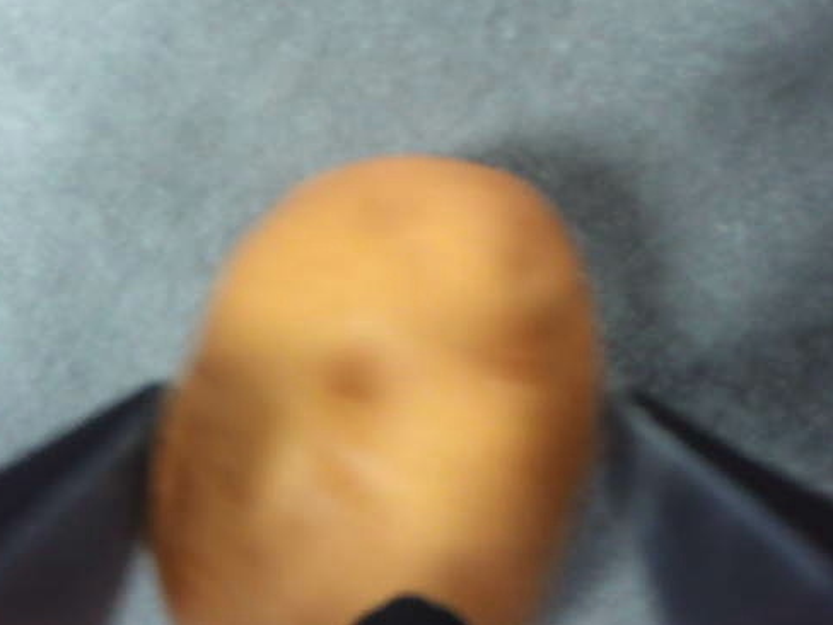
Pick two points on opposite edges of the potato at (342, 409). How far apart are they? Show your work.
True span ~ 5.7 cm
Edges: (164, 409), (594, 409)
Span in the image = 594 - 164 = 430 px
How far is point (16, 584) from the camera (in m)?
0.08
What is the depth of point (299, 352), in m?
0.09
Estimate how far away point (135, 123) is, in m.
0.17
